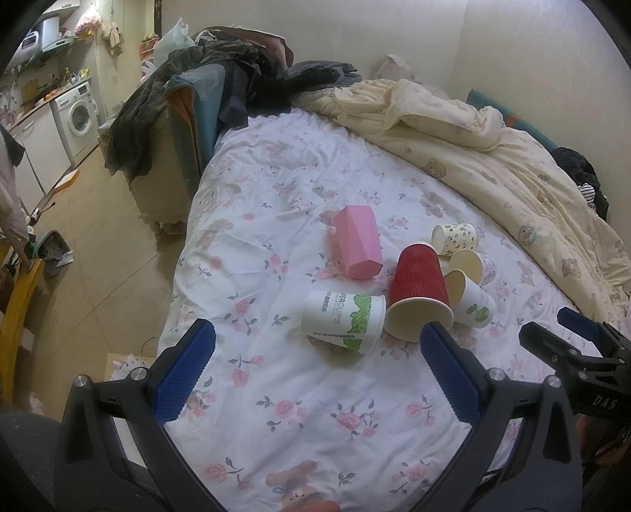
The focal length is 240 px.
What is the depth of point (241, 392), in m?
0.216
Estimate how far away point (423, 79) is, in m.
1.319
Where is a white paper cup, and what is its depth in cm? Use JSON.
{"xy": [349, 320], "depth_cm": 23.6}
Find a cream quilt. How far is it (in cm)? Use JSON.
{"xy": [491, 162], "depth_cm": 55.8}
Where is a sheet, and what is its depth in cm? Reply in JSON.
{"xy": [288, 420], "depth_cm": 19.7}
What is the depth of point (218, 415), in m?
0.179
